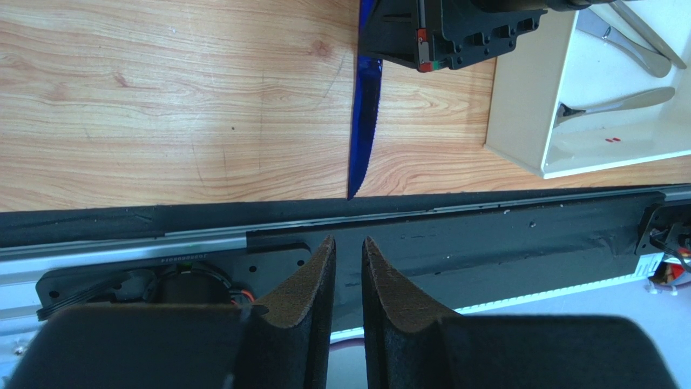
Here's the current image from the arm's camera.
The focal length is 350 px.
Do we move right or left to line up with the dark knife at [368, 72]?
right
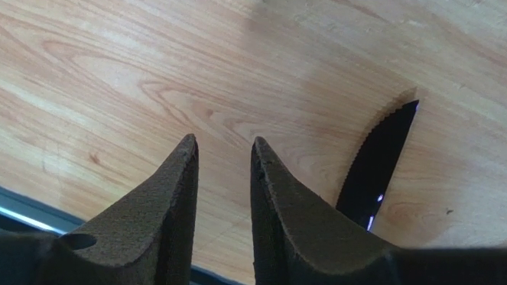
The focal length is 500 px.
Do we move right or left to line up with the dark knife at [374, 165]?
right
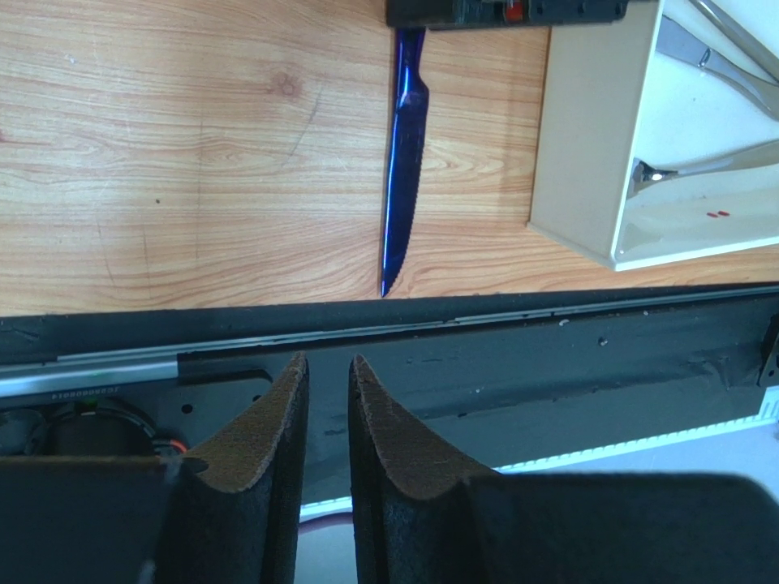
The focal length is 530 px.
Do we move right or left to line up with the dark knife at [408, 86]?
right
